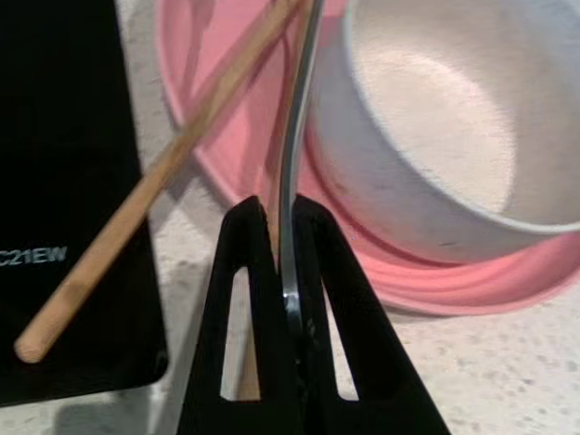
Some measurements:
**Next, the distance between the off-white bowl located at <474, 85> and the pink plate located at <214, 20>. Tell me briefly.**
The distance is about 111 millimetres.

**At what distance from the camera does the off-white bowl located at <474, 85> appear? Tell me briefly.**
I'd estimate 262 millimetres.

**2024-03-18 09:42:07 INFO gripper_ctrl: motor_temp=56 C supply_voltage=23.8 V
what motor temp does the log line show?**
56 C

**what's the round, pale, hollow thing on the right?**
a white bowl

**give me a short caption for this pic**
gripper reaching over dishes on a counter

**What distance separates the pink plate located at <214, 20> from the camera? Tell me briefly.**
The depth is 239 millimetres.

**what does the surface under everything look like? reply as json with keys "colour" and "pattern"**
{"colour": "whitish", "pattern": "speckled"}

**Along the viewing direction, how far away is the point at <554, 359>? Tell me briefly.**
The depth is 242 millimetres.

